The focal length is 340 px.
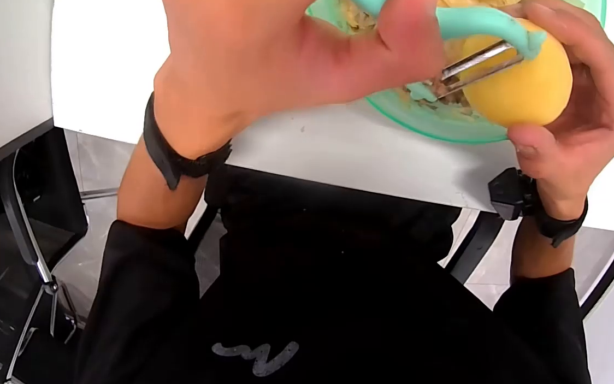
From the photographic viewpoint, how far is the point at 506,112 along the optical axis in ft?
0.400

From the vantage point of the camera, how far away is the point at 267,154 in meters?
0.306

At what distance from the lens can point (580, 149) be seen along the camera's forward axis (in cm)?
13.5

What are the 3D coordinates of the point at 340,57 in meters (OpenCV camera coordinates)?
(0.012, -0.046, 0.108)

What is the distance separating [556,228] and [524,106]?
163mm

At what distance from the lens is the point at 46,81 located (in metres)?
0.260

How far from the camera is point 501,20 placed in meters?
0.089

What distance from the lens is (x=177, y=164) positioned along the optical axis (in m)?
0.190

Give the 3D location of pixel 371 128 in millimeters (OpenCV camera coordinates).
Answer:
(56, -55, 283)

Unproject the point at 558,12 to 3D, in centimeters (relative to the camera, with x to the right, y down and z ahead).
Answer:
(11.2, -7.4, 10.0)

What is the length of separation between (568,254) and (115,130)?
503 millimetres

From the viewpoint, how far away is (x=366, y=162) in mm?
303

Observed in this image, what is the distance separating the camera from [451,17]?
0.094 m

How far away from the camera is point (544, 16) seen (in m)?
0.102
